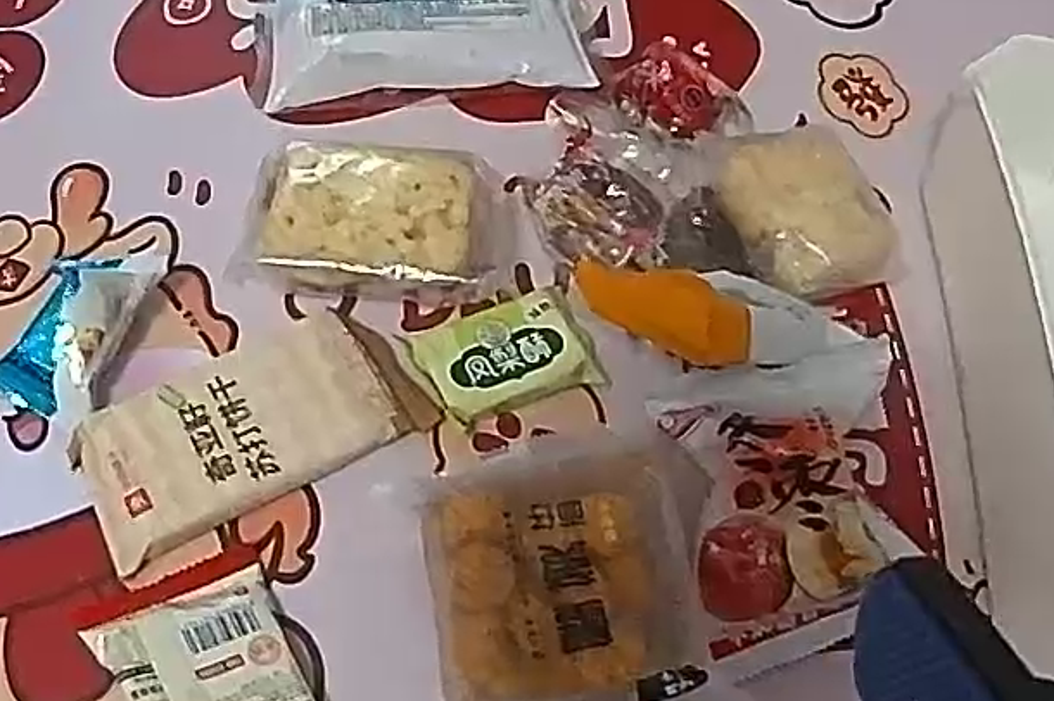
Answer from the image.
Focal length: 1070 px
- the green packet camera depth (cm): 39.6
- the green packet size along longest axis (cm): 6.2
